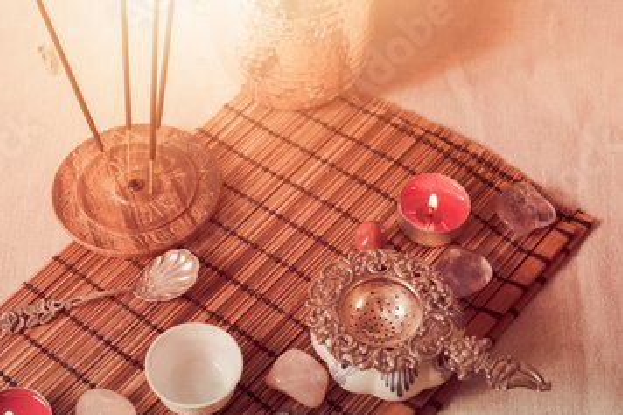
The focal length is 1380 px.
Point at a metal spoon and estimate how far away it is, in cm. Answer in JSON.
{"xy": [144, 288], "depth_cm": 70.1}
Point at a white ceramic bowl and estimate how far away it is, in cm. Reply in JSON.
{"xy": [195, 368], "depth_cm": 67.0}
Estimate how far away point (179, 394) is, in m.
0.662
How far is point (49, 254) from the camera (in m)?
0.734
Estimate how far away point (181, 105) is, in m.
0.789
